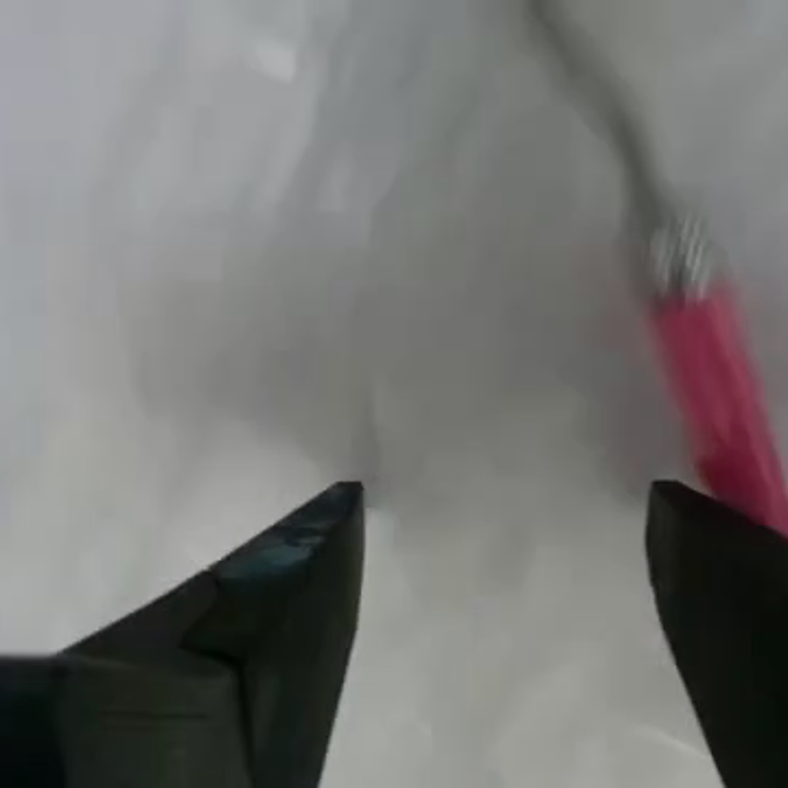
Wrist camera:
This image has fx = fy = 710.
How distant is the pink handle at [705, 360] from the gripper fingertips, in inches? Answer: 1.5
